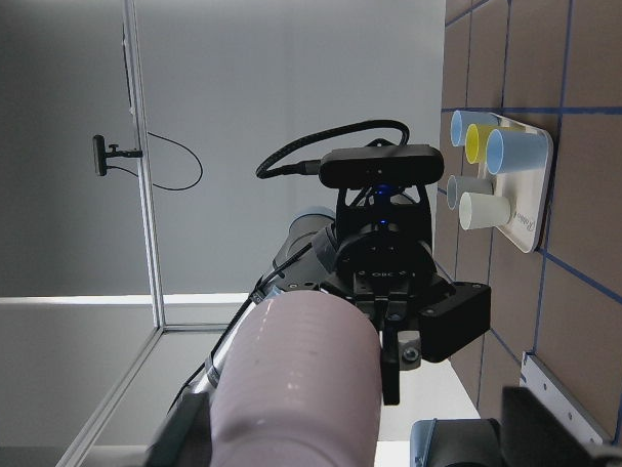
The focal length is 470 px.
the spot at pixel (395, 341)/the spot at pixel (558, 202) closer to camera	spot at pixel (395, 341)
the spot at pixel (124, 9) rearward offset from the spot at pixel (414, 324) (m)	1.08
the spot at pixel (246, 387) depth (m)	0.17
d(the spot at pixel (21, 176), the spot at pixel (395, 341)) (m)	2.59
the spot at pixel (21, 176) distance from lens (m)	2.35
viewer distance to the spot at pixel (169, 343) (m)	1.68
